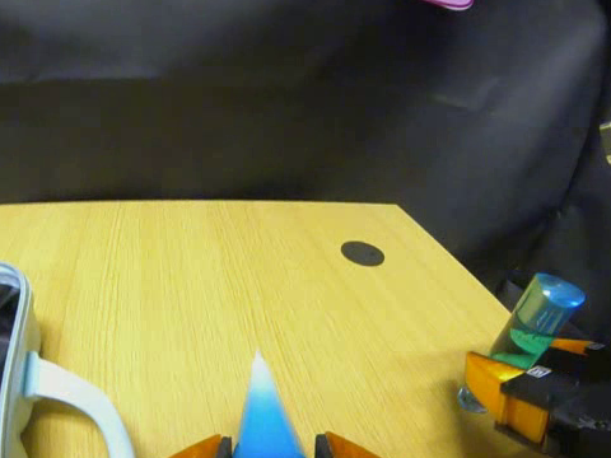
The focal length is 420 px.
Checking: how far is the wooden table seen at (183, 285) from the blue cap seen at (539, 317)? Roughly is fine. 29 centimetres
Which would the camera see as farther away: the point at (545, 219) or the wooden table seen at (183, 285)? the point at (545, 219)
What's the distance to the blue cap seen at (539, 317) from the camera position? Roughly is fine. 22 centimetres
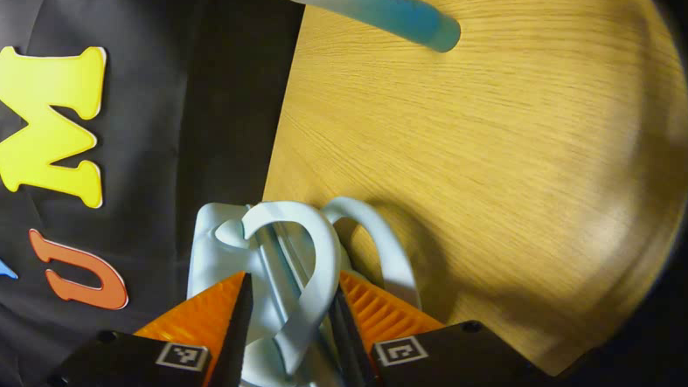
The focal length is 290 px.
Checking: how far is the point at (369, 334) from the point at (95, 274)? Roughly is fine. 76 centimetres
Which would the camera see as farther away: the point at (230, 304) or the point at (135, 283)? the point at (135, 283)
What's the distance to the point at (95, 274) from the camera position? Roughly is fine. 47 centimetres
